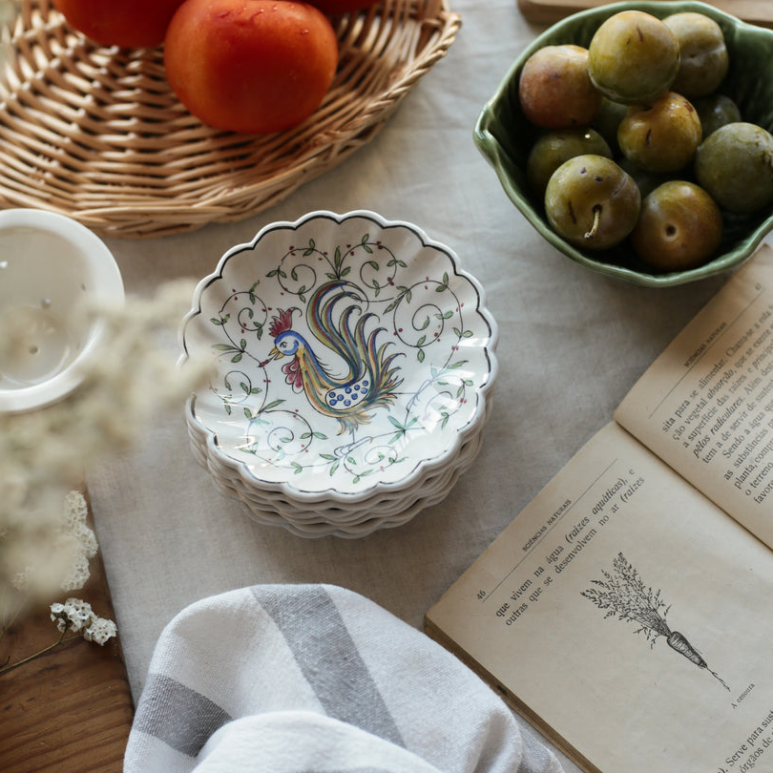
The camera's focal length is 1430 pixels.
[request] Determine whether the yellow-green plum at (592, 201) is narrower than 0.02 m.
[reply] no
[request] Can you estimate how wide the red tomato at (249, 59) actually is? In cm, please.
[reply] 7.1 cm
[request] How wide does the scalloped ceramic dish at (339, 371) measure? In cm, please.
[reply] 12.9 cm
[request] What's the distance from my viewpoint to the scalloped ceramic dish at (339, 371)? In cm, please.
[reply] 58.9 cm
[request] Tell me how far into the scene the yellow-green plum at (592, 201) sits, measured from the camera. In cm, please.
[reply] 56.2 cm
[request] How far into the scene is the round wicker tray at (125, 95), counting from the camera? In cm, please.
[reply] 64.4 cm
